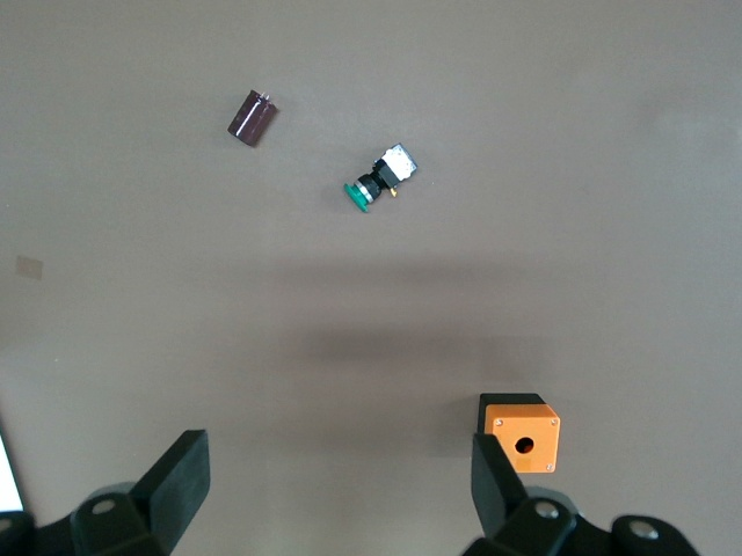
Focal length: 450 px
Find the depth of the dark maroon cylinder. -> About 47.3 centimetres.
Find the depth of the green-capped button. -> About 49.2 centimetres.
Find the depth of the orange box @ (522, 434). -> About 51.3 centimetres.
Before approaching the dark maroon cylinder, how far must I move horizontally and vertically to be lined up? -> Adjust 11.4 centimetres to the left and 19.6 centimetres up.
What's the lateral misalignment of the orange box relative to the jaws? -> For the orange box: 18.4 centimetres to the right.
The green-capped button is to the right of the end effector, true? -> yes
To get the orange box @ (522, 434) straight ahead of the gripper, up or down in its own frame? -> To aim directly at the orange box @ (522, 434), the end effector must shift, in its own frame, down.
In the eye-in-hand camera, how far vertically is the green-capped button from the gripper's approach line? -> The green-capped button is 12.7 centimetres up.
